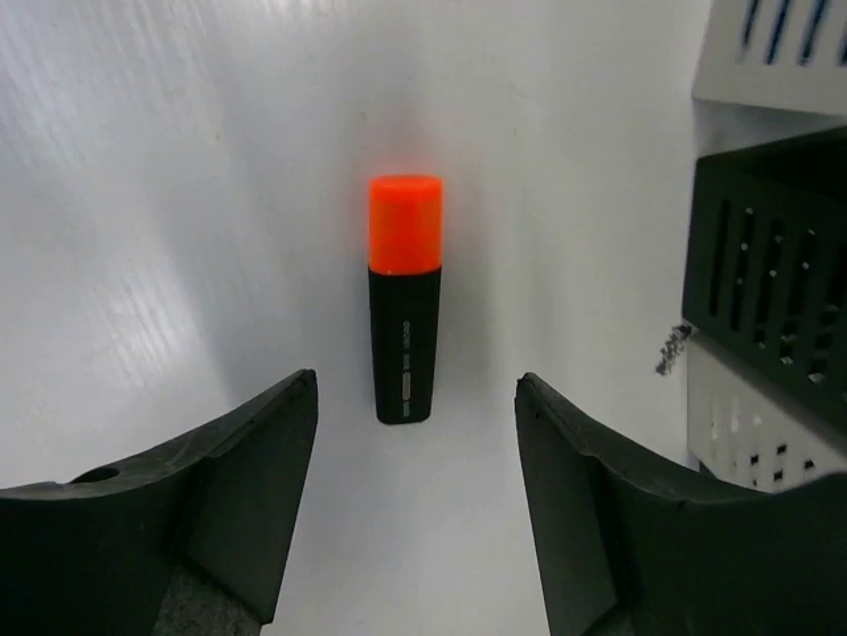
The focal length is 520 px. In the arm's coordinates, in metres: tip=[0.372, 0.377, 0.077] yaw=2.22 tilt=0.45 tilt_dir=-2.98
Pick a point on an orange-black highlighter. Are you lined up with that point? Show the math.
Orange-black highlighter: at (404, 298)
Where the gripper would land: (389, 304)
Offset right in the image ≈ 0.005 m
Offset up in the image ≈ 0.002 m
Image right, in the arm's axes = (cos(yaw), sin(yaw)) = (cos(2.22), sin(2.22)) = (-0.605, 0.797)
Image up, in the arm's axes = (-sin(yaw), cos(yaw)) = (-0.797, -0.605)
Move = offset right × image right + offset up × image up = 0.005 × (-0.605, 0.797) + 0.002 × (-0.797, -0.605) = (-0.005, 0.003) m
Target = tip + move = (0.372, 0.377) + (-0.005, 0.003) = (0.367, 0.380) m
Length of the move = √((-0.005)² + 0.003²) = 0.006 m
Lined up (within 0.02 m)? 0.006 < 0.02, so yes
